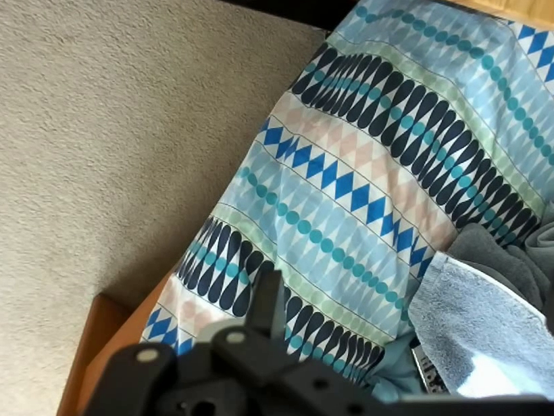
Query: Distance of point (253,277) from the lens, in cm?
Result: Around 60.7 cm
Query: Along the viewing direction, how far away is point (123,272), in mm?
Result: Around 1186 mm
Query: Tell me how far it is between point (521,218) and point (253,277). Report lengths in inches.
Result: Around 15.5 in
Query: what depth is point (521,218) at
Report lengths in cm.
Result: Around 68.5 cm
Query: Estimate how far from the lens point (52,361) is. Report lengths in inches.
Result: Around 48.0 in
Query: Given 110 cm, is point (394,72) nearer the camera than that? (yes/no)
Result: Yes
